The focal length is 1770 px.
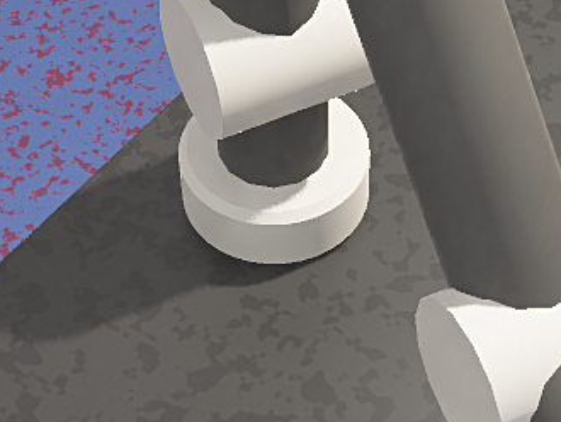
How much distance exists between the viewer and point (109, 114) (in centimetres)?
178.7

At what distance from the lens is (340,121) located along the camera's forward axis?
789 mm

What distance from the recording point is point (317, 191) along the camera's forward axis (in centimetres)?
76.4

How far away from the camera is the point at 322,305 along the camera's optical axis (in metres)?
0.768

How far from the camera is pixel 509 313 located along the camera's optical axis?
58.7 cm

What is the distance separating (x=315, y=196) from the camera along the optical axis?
76.2 centimetres

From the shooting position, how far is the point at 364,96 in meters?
0.846

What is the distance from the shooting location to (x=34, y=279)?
78.2 centimetres

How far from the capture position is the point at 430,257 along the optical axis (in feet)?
2.570

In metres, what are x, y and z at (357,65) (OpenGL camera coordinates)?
(0.031, 0.058, -0.717)
